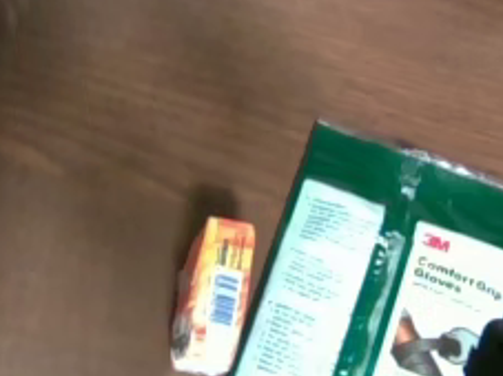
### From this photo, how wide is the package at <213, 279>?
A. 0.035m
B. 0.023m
A

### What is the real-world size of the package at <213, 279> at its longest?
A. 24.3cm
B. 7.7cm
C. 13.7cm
B

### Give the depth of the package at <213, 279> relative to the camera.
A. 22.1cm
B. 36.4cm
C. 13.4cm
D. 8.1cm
B

